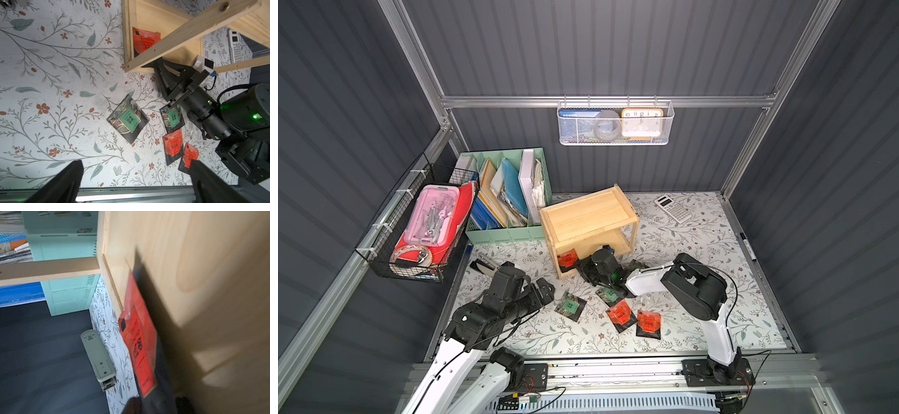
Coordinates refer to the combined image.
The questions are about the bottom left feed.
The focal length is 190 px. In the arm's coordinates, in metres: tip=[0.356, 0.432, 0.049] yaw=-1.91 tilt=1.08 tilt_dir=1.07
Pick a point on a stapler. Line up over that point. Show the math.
Stapler: pixel (99, 360)
Going straight down, the gripper lands at: (179, 398)
Gap right in the image ≈ -0.259 m
Gap up in the image ≈ -0.138 m, after correcting for the viewing angle (in raw pixels, the point is above the landing spot)
Image right, in the arm's axes = (cos(yaw), sin(yaw)) = (cos(-1.91), sin(-1.91)) = (-0.333, -0.943)
Image up, in the arm's axes = (-sin(yaw), cos(yaw)) = (0.943, -0.333)
Move = gap right × image right + gap up × image up = -0.259 × (-0.333, -0.943) + (-0.138) × (0.943, -0.333) = (-0.044, 0.290) m
Target = tip + move = (0.356, 0.432) + (-0.044, 0.290) = (0.312, 0.722) m
Distance to move = √((-0.044)² + 0.290²) = 0.293 m
Already lined up (within 0.02 m)? 0.293 ≥ 0.02, so no
